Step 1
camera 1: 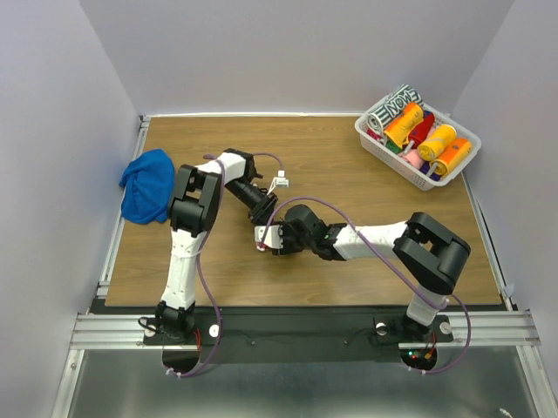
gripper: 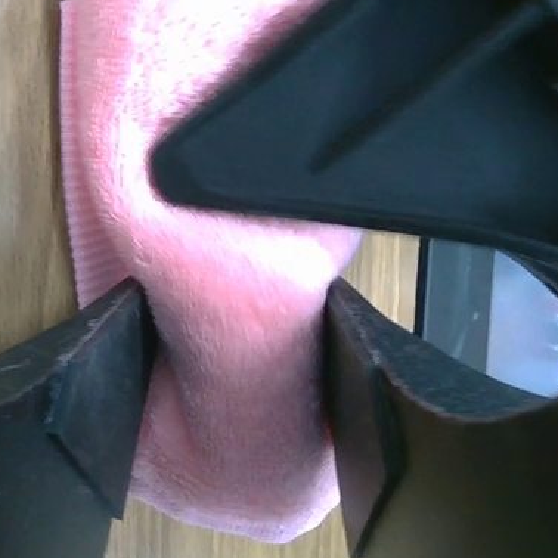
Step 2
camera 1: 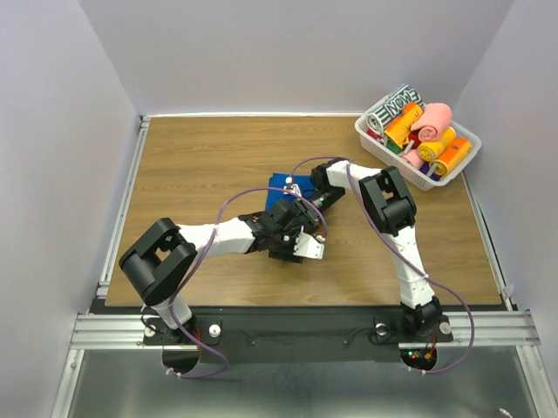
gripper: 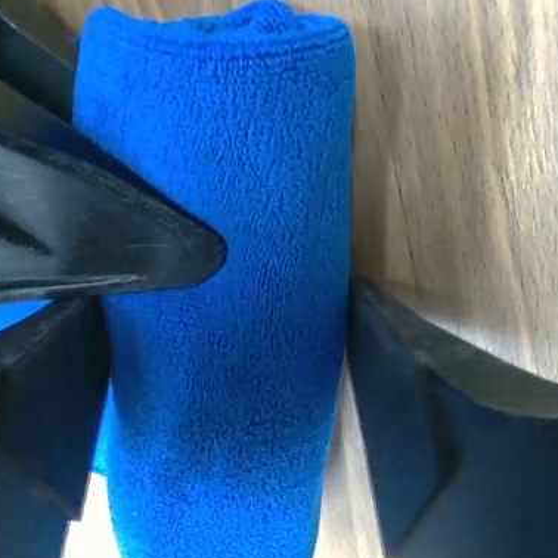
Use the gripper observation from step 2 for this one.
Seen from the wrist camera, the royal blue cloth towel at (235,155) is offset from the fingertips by 0.1in to the right.
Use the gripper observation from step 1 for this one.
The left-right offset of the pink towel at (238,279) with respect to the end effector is 0.1in to the right.
